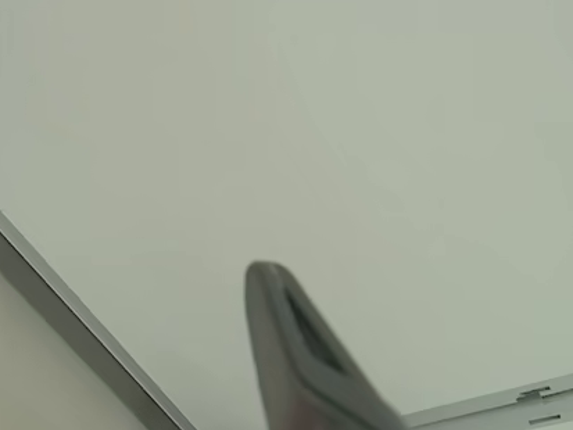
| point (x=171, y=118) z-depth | 63.0 centimetres. |
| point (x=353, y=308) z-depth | 78.6 centimetres. |
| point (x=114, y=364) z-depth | 92.1 centimetres. |
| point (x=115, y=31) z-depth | 57.7 centimetres. |
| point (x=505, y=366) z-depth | 85.1 centimetres. |
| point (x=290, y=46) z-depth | 59.9 centimetres. |
